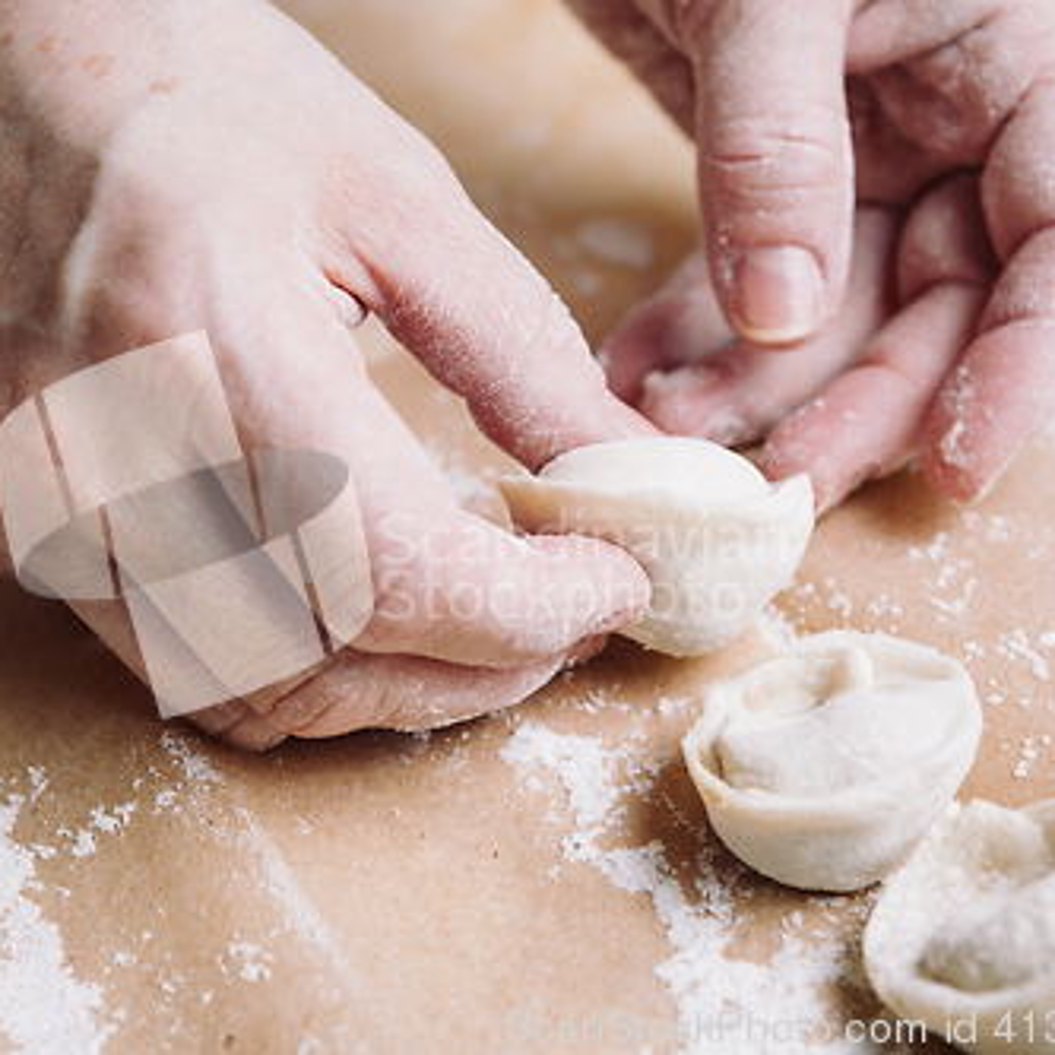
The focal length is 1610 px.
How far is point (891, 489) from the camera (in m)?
0.266
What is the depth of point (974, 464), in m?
0.249
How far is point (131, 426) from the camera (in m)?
0.205
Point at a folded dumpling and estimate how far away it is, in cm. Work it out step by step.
Position in the image: (834, 755)
Endpoints: (708, 812), (974, 692)
Apparent span = √((974 - 708)² + (812 - 692)²) = 292 px
Real span ≈ 3.7 cm
Depth = focal length × real span / apparent span = 1610 × 3.7 / 292 = 20.4 cm
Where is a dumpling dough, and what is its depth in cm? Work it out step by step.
Position in the image: (679, 530)
Endpoints: (511, 476), (790, 575)
Apparent span = √((790 - 511)² + (575 - 476)²) = 296 px
Real span ≈ 4.0 cm
Depth = focal length × real span / apparent span = 1610 × 4.0 / 296 = 21.8 cm
